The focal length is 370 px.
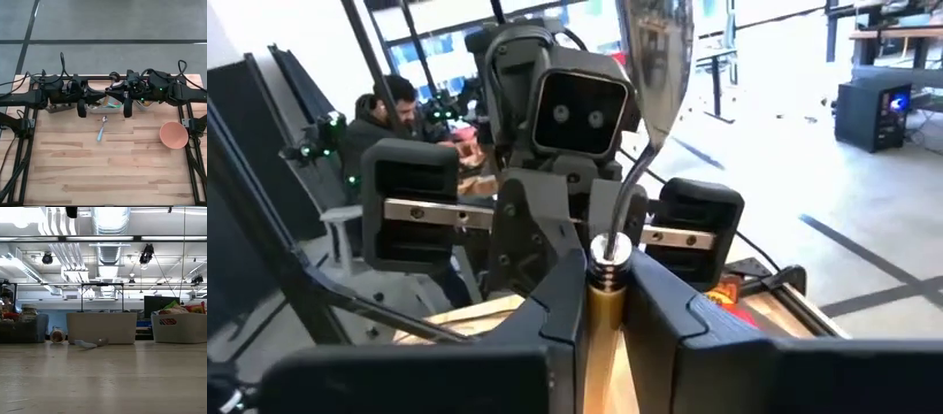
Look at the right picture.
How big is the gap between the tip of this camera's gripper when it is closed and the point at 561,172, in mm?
91

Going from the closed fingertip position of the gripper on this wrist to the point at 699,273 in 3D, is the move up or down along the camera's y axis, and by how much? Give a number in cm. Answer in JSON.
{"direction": "down", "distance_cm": 2.1}

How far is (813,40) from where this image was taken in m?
3.783

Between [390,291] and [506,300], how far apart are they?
1.904m

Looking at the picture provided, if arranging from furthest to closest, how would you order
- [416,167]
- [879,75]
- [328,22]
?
1. [328,22]
2. [879,75]
3. [416,167]

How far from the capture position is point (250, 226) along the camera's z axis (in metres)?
0.495

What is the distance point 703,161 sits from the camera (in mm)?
3507

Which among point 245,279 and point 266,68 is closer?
point 245,279

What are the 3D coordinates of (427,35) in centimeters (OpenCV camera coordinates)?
(-129.4, -151.1, 331.6)

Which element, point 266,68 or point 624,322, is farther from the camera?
point 266,68

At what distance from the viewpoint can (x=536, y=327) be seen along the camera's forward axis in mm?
63

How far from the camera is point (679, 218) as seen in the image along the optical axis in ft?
0.677

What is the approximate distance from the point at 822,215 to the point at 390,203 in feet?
8.849

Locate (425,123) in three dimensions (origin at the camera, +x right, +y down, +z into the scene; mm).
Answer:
(-737, -406, 1866)

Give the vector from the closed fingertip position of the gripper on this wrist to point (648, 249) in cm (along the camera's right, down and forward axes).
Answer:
(3.2, 0.6, 9.9)

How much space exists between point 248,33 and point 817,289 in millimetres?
4370

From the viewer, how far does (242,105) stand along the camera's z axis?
2.937m

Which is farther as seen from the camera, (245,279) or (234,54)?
(234,54)

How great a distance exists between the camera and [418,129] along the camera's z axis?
1825mm

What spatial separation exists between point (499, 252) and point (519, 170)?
3.8 centimetres

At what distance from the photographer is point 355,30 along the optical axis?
142.1 cm

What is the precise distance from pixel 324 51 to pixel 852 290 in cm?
442.5

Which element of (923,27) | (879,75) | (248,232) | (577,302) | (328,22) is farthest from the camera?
(328,22)

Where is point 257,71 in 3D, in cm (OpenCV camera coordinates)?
(-260.3, -109.8, 306.2)

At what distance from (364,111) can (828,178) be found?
297.6 cm

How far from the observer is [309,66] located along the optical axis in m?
3.426

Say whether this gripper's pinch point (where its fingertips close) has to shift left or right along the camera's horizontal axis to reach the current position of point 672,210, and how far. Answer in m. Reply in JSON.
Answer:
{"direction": "right", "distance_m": 0.043}
